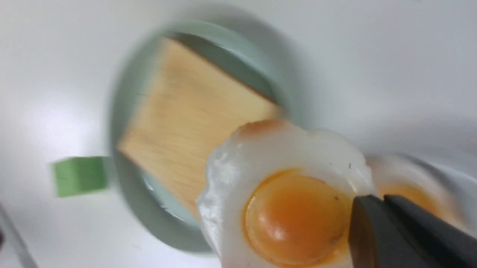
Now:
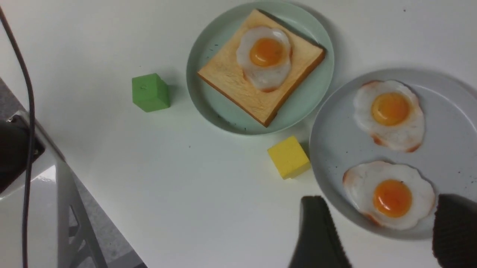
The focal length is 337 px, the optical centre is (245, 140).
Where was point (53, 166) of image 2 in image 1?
[12, 259]
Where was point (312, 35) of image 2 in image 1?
[264, 72]
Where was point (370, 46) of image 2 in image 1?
[362, 82]
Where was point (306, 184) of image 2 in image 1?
out of view
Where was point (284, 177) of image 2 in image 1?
out of view
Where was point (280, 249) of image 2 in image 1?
out of view
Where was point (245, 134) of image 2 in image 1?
[186, 242]
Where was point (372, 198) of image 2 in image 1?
out of view
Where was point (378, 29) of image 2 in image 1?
[376, 46]
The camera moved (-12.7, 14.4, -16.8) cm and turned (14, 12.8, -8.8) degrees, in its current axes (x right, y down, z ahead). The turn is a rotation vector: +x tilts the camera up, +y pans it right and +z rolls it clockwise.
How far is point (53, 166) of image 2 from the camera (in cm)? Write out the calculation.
Match in image 1: (12, 259)
Lens distortion: small
Corrected for the turn = (12, 259) rotated by (-14, -12.8, 8.8) degrees = (-200, 346)
Disparity in x = -200 - 53 = -253 px
Pixels from centre = -200 - 245 = -445 px
Depth = (focal length * move right - pixels from centre * move ahead) / disparity = (337 * (-12.7) - (-445) * (-16.8)) / (-253) = (-4279.9 - 7476) / (-253) = -11755.9 / (-253) = 46.5 cm
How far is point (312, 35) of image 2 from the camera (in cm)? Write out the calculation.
Match in image 1: (264, 72)
Lens distortion: small
Corrected for the turn = (264, 72) rotated by (-14, -12.8, 8.8) degrees = (192, 153)
Disparity in x = 192 - 312 = -120 px
Pixels from centre = 192 - 245 = -53 px
Depth = (focal length * move right - pixels from centre * move ahead) / disparity = (337 * (-12.7) - (-53) * (-16.8)) / (-120) = (-4279.9 - 890.4) / (-120) = -5170.3 / (-120) = 43.1 cm
